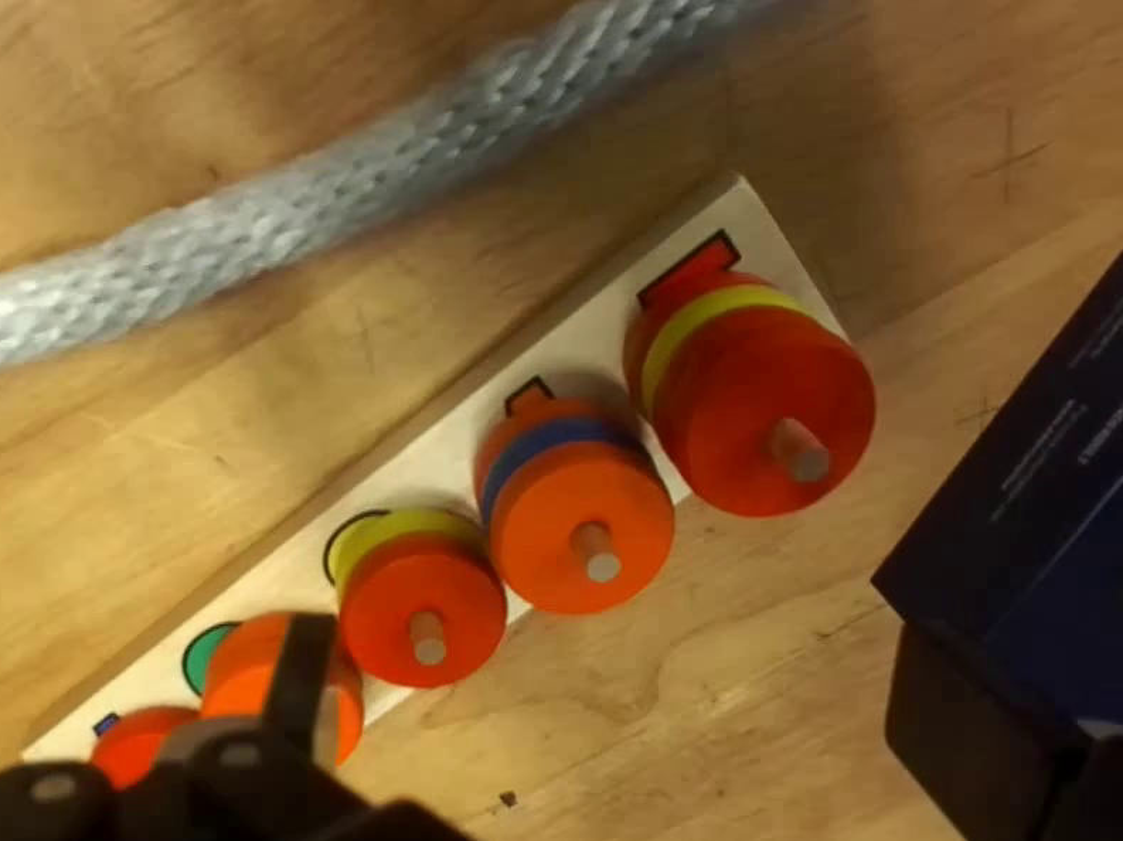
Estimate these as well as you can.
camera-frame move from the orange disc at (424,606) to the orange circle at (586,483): 3 centimetres right, 3 centimetres up and 2 centimetres back
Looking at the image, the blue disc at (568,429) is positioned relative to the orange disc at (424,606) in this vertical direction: up.
